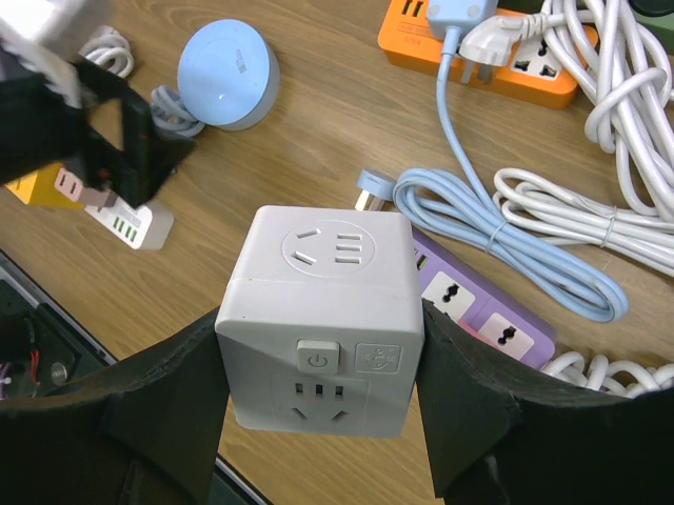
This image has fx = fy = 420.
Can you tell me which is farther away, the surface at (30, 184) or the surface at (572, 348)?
surface at (30, 184)
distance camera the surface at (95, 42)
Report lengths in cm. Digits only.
45.7
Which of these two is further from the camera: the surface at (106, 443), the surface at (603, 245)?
surface at (603, 245)
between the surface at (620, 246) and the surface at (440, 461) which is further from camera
surface at (620, 246)
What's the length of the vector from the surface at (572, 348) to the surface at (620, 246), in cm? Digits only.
8.5
